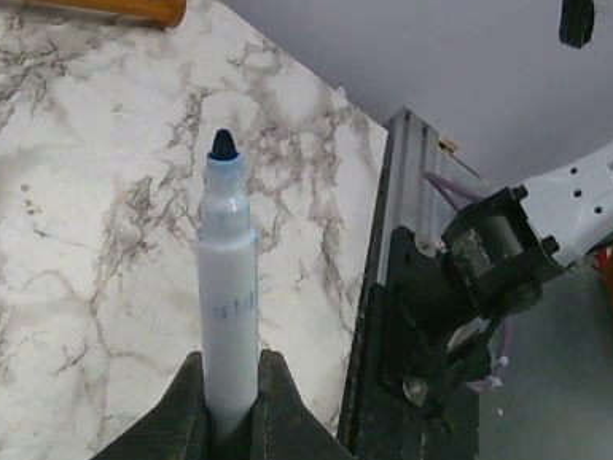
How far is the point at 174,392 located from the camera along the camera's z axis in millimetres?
111

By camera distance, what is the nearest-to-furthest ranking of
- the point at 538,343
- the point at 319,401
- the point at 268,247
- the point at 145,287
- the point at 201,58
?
the point at 145,287, the point at 319,401, the point at 268,247, the point at 201,58, the point at 538,343

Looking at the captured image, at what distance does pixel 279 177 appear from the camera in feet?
1.904

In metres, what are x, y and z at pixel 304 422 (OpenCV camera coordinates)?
(0.000, 0.030, 0.097)

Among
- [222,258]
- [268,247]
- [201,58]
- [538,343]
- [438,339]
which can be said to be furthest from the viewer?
[538,343]

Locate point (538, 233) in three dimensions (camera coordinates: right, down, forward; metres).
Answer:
(0.169, 0.003, 0.467)

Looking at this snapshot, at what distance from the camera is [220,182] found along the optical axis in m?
0.084

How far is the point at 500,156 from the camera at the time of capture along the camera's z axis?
82.1 centimetres

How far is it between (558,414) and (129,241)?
0.464 m

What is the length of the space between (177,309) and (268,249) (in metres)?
0.115

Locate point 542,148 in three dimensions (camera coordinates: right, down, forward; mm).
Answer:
(291, -99, 802)

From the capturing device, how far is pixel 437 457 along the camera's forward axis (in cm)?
49.3

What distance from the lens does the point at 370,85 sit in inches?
30.69

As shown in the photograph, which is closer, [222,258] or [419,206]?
[222,258]

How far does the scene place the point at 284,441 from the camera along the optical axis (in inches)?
3.47

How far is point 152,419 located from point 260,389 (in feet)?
0.073

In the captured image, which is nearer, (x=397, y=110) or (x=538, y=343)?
(x=538, y=343)

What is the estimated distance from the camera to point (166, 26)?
0.590 meters

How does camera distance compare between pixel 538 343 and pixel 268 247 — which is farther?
pixel 538 343

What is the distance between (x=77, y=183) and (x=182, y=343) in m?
0.135

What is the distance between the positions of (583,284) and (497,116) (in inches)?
10.09

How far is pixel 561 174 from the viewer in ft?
1.539

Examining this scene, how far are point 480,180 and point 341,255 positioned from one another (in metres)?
0.339
